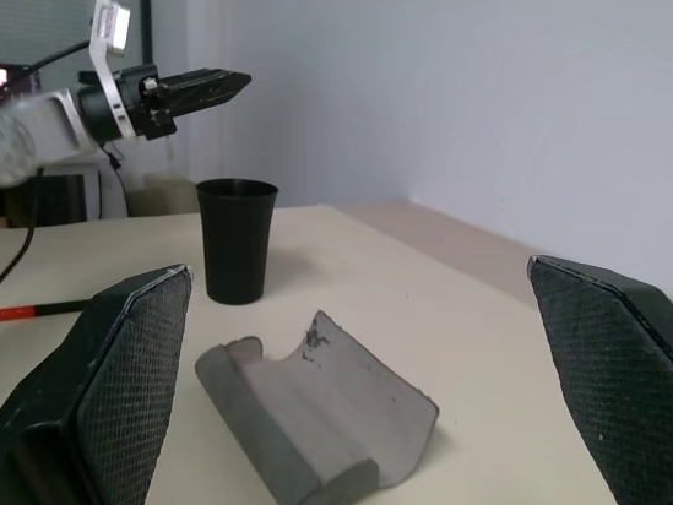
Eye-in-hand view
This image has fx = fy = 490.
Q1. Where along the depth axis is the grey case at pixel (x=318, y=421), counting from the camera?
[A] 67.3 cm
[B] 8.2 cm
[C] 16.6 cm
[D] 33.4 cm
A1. D

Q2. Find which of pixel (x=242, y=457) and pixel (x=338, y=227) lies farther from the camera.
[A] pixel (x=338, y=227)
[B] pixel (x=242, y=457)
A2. A

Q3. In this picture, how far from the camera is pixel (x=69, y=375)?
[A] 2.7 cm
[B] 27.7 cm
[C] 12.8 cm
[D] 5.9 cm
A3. D

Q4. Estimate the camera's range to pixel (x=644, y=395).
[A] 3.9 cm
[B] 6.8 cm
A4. B

